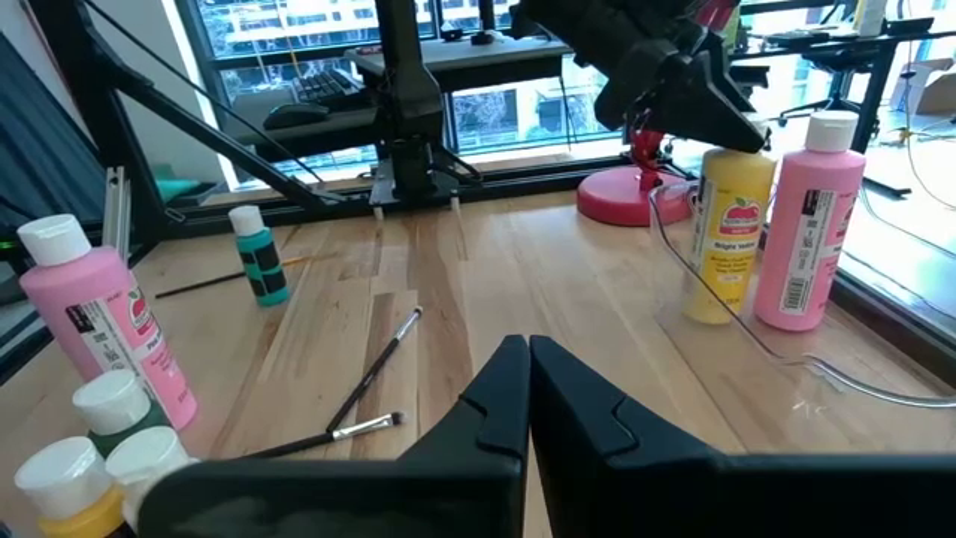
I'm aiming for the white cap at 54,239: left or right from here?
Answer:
left
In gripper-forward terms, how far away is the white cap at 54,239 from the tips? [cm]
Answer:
around 16.9 centimetres
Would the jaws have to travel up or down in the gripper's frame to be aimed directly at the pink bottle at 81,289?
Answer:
down
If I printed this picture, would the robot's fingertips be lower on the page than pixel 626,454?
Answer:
no
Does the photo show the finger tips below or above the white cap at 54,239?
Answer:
below
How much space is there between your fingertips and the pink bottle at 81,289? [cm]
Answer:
around 30.5 centimetres
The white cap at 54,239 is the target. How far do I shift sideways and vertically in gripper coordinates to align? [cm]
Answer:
26.1 centimetres to the left and 2.5 centimetres down
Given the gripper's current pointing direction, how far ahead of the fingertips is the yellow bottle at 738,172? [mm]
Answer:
around 245 millimetres
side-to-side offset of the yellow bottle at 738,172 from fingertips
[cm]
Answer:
16.5 centimetres to the right
